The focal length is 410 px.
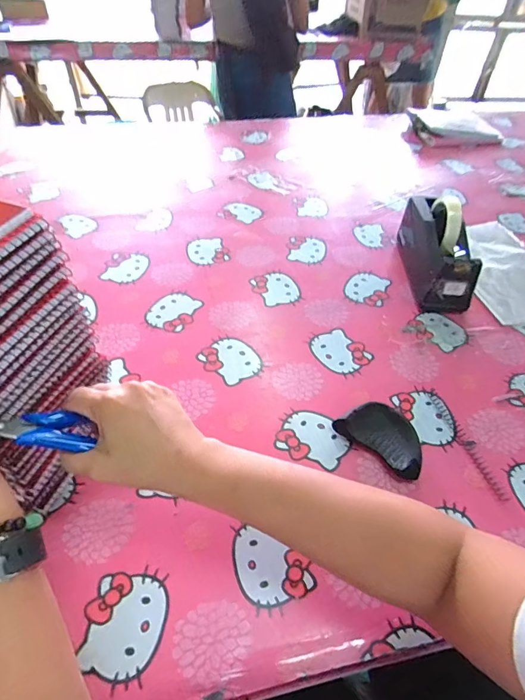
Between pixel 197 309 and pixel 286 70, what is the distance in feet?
4.776

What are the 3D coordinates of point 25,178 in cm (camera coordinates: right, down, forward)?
(-51.2, -36.9, 87.8)

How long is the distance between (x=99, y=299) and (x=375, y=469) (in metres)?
0.469

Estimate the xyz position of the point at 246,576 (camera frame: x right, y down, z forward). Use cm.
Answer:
(-1.5, 22.0, 39.4)

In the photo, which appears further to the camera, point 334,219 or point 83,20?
point 83,20

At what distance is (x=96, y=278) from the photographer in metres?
0.664

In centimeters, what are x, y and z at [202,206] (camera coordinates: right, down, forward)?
(-12.3, -29.4, 83.0)

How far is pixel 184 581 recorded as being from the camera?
389mm

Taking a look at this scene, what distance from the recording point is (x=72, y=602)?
37.3 centimetres

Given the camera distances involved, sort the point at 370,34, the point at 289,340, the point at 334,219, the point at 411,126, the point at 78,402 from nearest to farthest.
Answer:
1. the point at 78,402
2. the point at 289,340
3. the point at 334,219
4. the point at 411,126
5. the point at 370,34

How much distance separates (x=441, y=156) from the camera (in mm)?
1053

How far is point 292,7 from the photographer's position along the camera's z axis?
1.509 m

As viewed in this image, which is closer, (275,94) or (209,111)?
(275,94)

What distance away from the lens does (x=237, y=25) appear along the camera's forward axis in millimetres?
1510

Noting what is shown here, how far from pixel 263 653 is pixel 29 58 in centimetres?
214.8

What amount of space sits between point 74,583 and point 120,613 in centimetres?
5.3

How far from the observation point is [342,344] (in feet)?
1.940

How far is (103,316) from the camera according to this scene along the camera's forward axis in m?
0.608

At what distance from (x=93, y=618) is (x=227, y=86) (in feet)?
6.212

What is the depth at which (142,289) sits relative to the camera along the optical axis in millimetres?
654

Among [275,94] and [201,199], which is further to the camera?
[275,94]

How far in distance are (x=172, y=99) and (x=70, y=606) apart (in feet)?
8.235

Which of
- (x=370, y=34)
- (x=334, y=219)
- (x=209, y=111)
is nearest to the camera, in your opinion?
(x=334, y=219)
